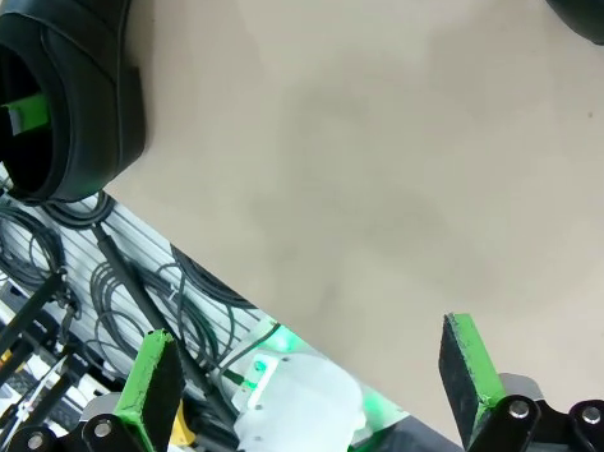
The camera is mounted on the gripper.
How far apart, point to point, are the spot at (69,101) and the spot at (512,308) in inches?
Answer: 12.1 inches
Does the spot at (512,308) lie beyond 20 inches of the camera?
Answer: no
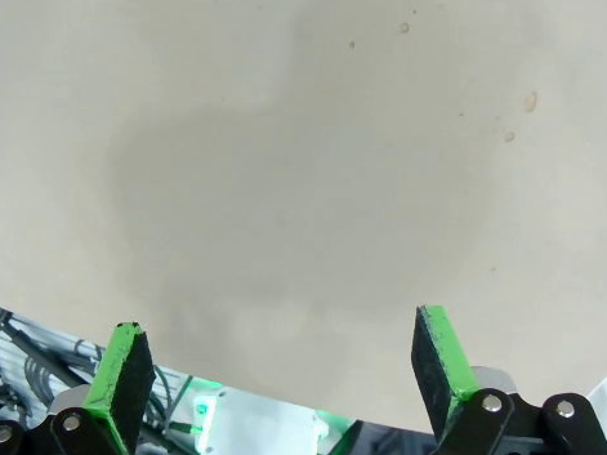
How far apart, point to point, are the spot at (163,331) and the spot at (499,218) in inches?
Answer: 9.5 inches
Does the spot at (361,77) lie beyond 20 inches of the camera?
Answer: no
